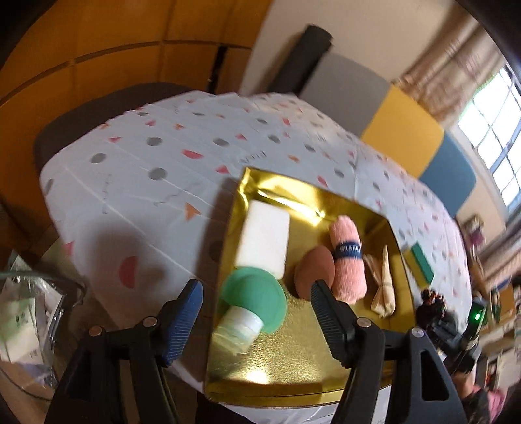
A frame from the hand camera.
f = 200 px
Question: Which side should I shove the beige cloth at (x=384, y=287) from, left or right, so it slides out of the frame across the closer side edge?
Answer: Left.

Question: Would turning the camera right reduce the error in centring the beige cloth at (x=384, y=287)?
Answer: Yes.

